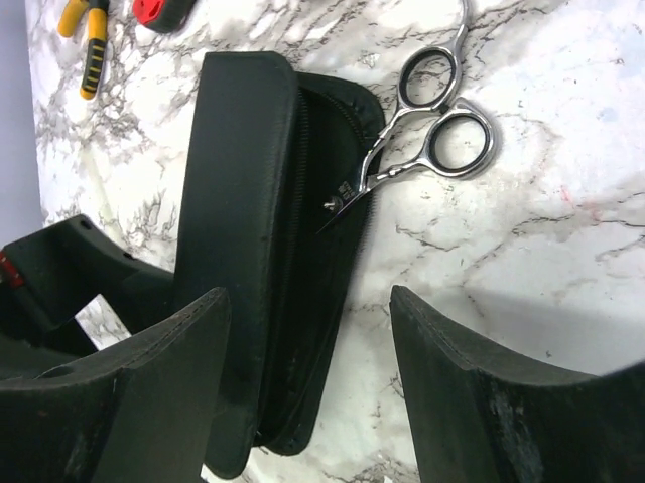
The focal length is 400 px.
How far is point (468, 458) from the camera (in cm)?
6.9
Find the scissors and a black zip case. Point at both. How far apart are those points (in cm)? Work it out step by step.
Scissors: pixel (446, 108), depth ≈ 15.7 cm
Black zip case: pixel (280, 135), depth ≈ 15.6 cm
Difference in the image plane ≈ 6.7 cm
Depth difference = 15.7 - 15.6 = 0.1 cm
Total distance = √(difference in the image plane² + depth difference²) = √(6.7² + 0.1²) = 6.7 cm
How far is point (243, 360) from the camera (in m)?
0.185
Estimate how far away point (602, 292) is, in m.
0.127
